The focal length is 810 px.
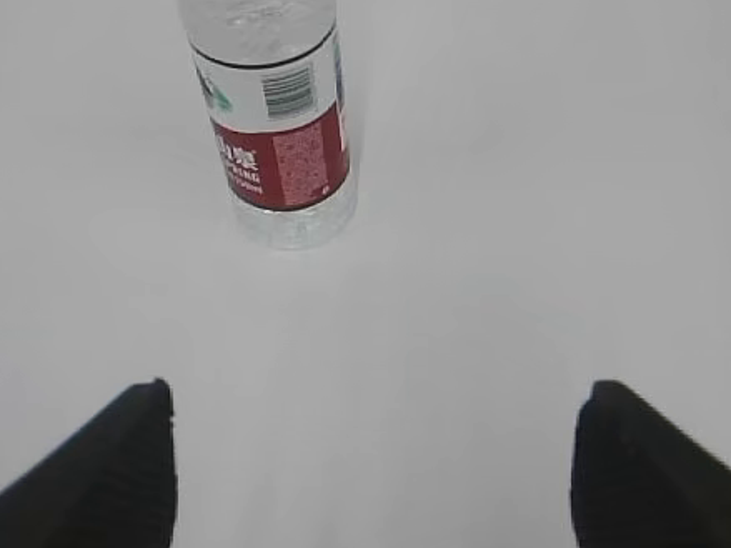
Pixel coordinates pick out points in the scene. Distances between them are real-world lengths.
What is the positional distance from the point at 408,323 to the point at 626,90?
20.5 centimetres

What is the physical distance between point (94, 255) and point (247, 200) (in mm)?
90

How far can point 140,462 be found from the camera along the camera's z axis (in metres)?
0.103

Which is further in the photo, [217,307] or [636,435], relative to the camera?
[217,307]

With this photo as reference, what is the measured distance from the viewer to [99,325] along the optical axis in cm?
39.5

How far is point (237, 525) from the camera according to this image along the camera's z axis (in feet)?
1.107

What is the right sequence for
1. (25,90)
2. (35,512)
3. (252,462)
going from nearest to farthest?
(35,512), (252,462), (25,90)

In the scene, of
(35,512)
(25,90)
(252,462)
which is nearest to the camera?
(35,512)

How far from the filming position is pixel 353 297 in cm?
39.9

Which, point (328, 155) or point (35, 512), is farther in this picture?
point (328, 155)

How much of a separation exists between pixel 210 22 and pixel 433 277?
0.164 metres

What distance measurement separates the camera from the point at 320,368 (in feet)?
1.235

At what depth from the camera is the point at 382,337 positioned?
385mm

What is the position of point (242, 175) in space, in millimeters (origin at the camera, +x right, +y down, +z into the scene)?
(-57, -46, 378)

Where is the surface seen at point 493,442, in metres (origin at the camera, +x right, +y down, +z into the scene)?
(0.055, 0.072, 0.353)

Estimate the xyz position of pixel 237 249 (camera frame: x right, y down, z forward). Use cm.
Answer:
(-6.6, -1.3, 42.0)

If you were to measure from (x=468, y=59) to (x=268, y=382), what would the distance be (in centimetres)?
24.4

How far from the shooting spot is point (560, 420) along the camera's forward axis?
1.171 ft

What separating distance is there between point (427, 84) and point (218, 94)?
0.596ft

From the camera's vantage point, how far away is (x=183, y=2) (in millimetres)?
313

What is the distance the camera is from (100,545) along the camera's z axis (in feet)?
0.296

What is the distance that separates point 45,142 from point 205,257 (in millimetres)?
132

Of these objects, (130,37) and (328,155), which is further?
(130,37)
